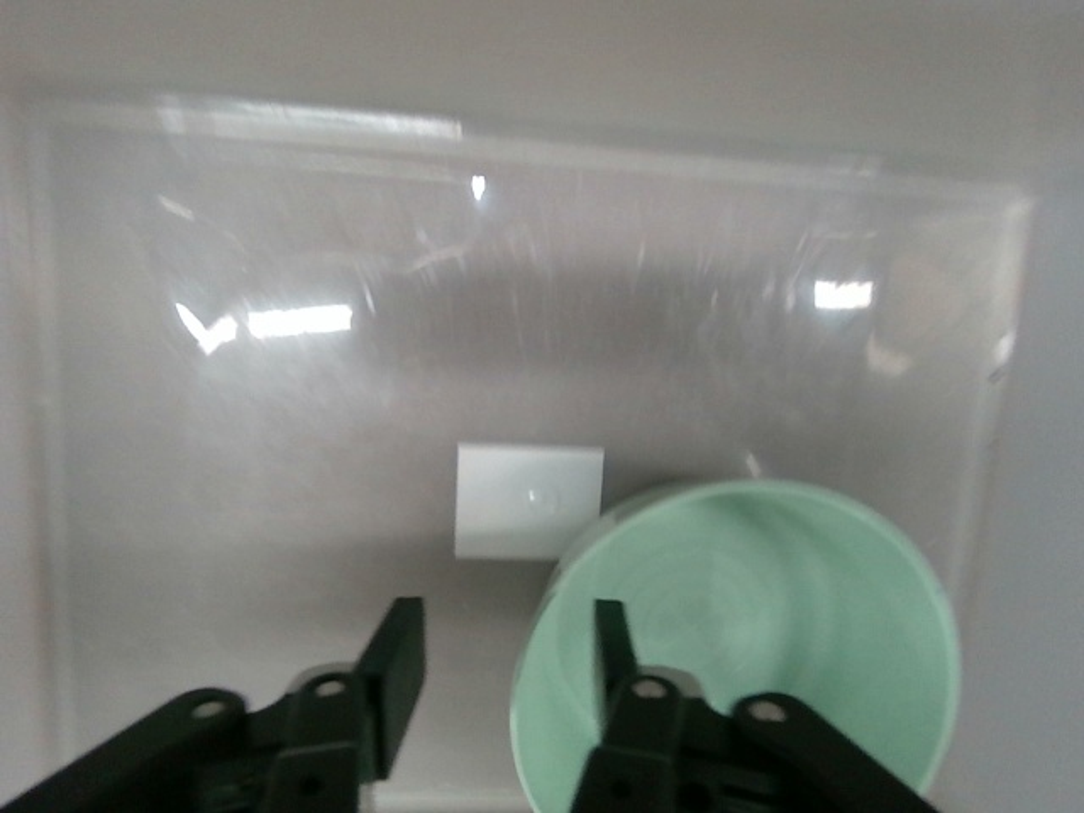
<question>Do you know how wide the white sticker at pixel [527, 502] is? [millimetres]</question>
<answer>46mm</answer>
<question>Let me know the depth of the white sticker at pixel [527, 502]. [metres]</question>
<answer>0.210m</answer>
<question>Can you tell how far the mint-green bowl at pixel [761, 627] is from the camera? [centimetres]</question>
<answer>22.4cm</answer>
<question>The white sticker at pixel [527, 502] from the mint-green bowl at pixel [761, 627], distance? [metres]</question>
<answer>0.092m</answer>
